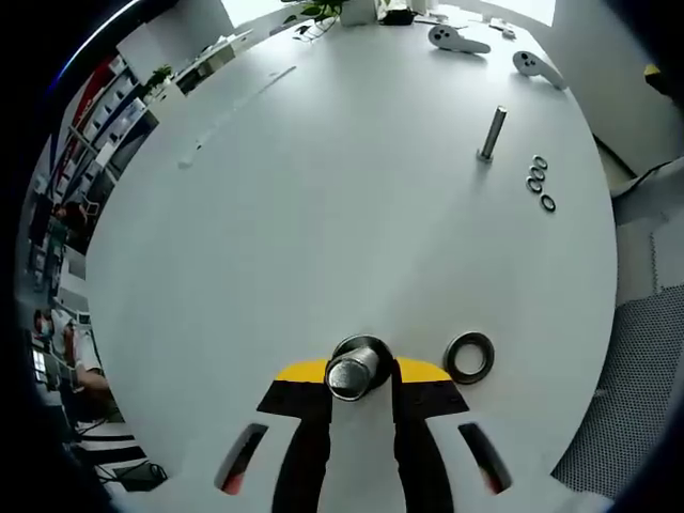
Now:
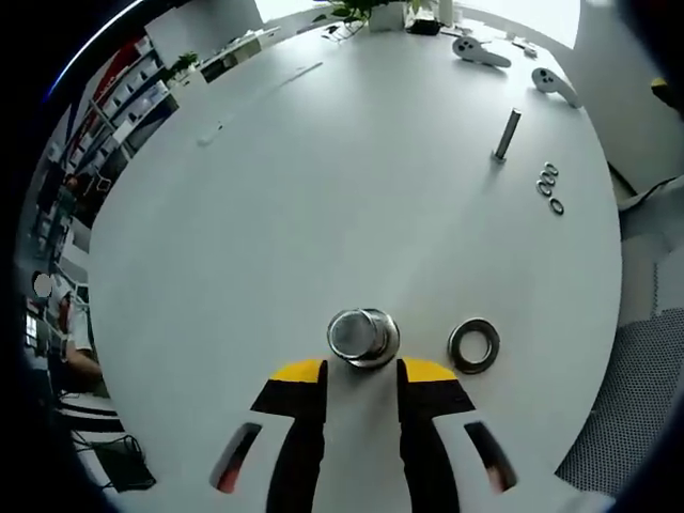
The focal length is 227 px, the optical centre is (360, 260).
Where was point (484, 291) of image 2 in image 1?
[476, 301]
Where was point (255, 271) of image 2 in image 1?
[248, 296]
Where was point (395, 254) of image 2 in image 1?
[384, 271]
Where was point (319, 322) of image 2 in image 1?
[314, 343]
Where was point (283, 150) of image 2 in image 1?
[264, 164]
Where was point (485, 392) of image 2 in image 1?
[481, 399]
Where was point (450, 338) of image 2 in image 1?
[446, 351]
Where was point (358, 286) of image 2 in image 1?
[349, 306]
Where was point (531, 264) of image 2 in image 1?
[524, 268]
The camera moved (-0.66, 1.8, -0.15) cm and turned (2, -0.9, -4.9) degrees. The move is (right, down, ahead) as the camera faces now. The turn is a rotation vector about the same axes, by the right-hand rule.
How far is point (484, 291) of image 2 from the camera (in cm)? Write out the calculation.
Same point in image 1: (476, 301)
Lens distortion: too large to triangulate
Depth ≈ 13.7 cm
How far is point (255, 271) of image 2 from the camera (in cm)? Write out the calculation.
Same point in image 1: (248, 296)
Lens distortion: too large to triangulate
Depth ≈ 16.5 cm
